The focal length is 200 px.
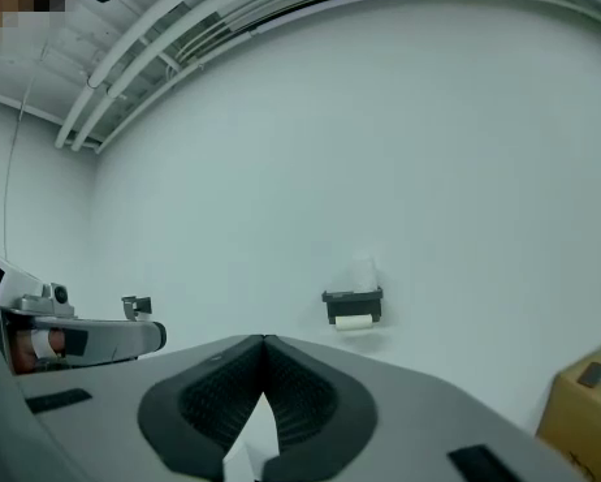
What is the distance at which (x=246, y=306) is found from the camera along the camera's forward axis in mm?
731

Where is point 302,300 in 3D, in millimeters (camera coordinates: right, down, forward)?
(10, 207, 677)

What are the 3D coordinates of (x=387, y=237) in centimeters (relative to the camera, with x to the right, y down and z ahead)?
(28.1, -1.0, 62.6)

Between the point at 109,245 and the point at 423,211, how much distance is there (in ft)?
6.39

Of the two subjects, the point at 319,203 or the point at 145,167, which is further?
the point at 145,167

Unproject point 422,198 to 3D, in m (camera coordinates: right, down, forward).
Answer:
(0.402, -0.135, 0.604)

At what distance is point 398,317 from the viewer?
59.2 centimetres

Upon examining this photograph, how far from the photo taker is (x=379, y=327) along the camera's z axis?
1.980 ft

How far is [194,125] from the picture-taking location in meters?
0.94

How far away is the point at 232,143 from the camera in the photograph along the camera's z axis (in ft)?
2.74

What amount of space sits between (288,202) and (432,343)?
69.2 centimetres

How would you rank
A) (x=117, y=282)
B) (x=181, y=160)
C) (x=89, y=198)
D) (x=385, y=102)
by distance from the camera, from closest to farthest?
1. (x=385, y=102)
2. (x=181, y=160)
3. (x=117, y=282)
4. (x=89, y=198)

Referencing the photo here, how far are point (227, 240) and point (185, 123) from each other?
2.783 feet

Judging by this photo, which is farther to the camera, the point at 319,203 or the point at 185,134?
the point at 185,134

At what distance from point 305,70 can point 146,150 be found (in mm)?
1192

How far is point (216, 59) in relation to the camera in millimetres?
979

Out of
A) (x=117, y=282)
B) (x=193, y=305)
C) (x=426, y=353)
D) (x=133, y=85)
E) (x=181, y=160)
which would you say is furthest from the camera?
(x=133, y=85)

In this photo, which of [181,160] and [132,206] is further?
[132,206]

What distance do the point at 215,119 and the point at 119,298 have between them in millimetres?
1374

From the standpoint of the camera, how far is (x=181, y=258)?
0.85 m

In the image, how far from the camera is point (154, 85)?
4.141 feet

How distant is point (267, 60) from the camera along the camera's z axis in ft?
2.77

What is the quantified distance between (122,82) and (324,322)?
6.287ft
